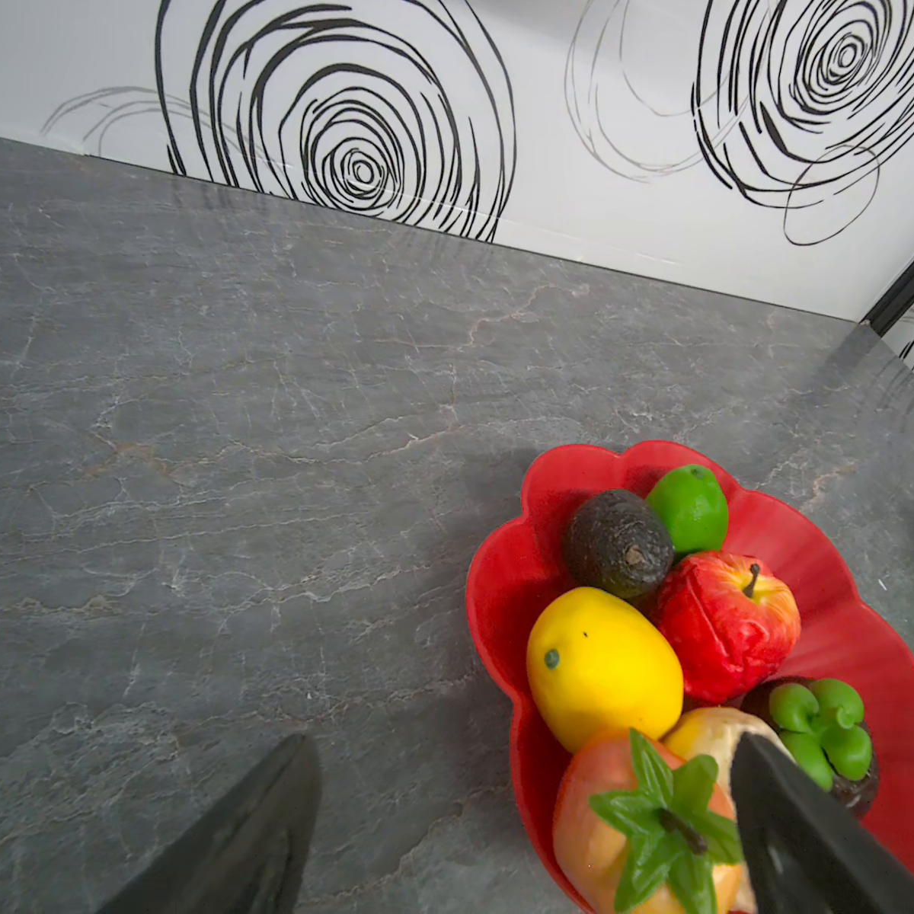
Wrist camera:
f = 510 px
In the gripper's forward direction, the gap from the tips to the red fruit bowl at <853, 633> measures 16.3 centimeters.
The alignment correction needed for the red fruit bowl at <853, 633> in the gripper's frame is 19.4 centimeters right and 13.0 centimeters down.
